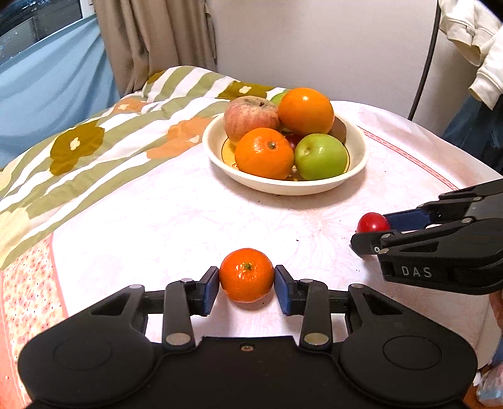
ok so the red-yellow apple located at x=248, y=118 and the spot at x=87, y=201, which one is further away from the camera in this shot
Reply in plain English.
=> Of the red-yellow apple located at x=248, y=118 and the spot at x=87, y=201, the more remote from the camera is the spot at x=87, y=201.
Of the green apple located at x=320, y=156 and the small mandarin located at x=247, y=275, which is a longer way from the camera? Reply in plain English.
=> Comparing how far the green apple located at x=320, y=156 and the small mandarin located at x=247, y=275 are from the camera, the farther is the green apple.
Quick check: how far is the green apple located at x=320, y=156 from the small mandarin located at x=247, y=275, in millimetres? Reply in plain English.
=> The green apple located at x=320, y=156 and the small mandarin located at x=247, y=275 sit about 136 millimetres from each other.
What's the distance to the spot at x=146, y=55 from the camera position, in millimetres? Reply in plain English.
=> The spot at x=146, y=55 is at a depth of 867 millimetres.
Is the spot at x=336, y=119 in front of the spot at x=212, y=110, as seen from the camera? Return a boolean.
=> true
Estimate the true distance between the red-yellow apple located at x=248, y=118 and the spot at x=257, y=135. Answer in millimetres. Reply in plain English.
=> As the crow flies, the red-yellow apple located at x=248, y=118 to the spot at x=257, y=135 is 34 millimetres.
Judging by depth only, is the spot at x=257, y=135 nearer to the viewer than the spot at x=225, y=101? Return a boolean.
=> true
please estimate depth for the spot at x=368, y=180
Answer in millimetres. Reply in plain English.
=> The spot at x=368, y=180 is at a depth of 251 millimetres.
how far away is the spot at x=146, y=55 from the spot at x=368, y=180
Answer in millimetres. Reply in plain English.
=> Measured point to point, the spot at x=368, y=180 and the spot at x=146, y=55 are 1162 millimetres apart.
